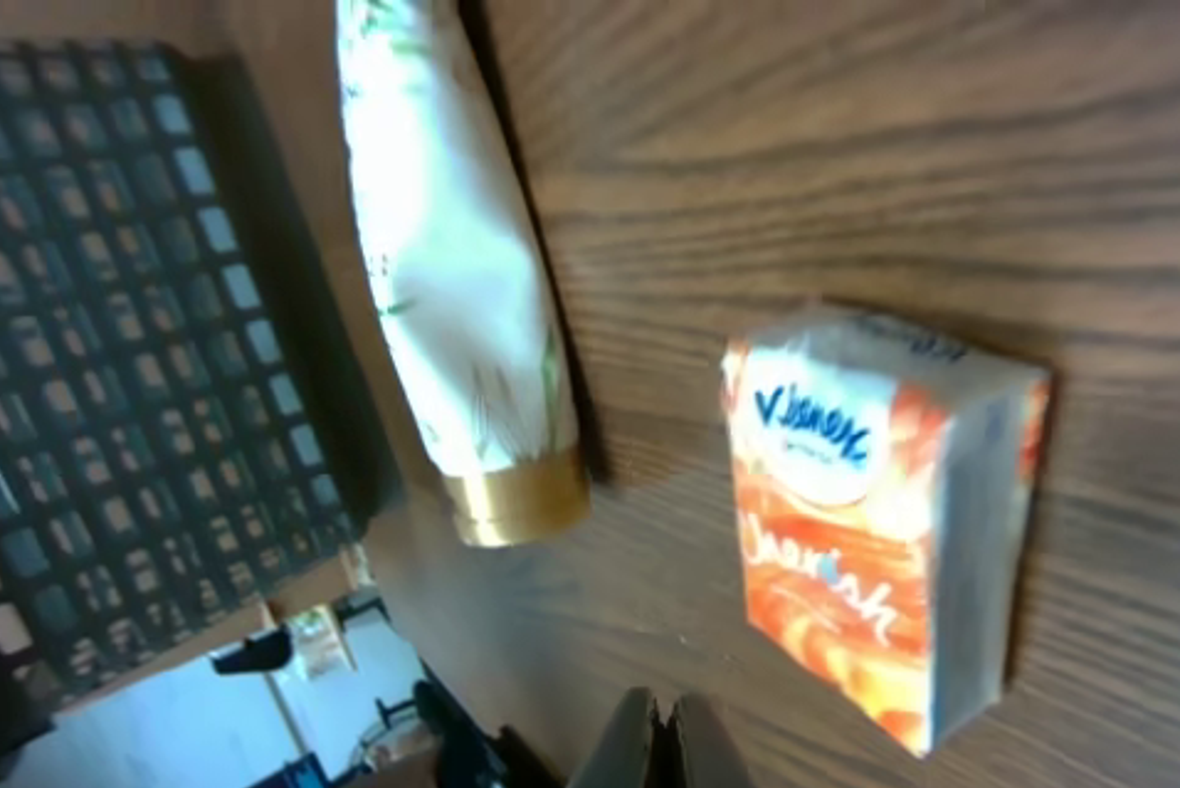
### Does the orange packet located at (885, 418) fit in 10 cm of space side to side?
yes

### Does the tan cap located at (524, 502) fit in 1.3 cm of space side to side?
no

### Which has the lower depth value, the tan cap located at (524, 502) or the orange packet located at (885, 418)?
The orange packet, it seems.

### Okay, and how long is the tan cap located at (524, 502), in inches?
It measures roughly 1.7 in.

